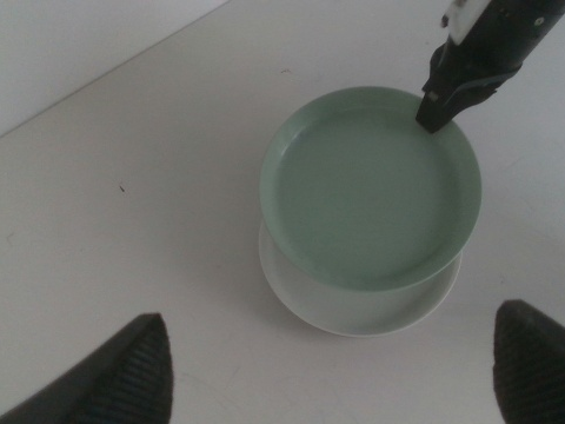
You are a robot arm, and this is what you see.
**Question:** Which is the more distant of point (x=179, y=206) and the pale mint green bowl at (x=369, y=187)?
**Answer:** point (x=179, y=206)

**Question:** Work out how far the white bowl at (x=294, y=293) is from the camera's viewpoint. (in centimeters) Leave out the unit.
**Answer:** 48.6

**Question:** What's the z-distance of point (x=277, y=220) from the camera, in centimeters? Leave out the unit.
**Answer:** 44.5

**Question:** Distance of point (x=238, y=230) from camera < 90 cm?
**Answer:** Yes.

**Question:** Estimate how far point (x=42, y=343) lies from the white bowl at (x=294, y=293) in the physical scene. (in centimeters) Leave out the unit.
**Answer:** 22.7

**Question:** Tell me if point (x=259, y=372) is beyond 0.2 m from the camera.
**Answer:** Yes.

